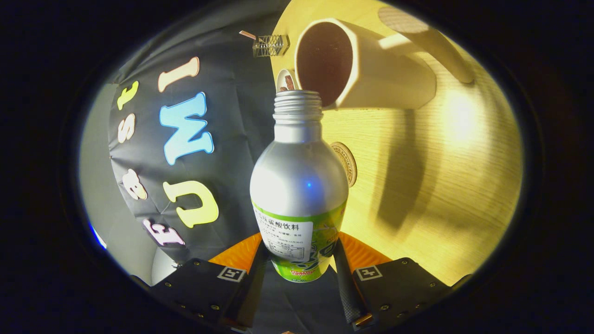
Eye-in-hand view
(1) Camera distance of the bottle? Don't guess: give N/A if it isn't shown.
Solution: Roughly 7.4 centimeters
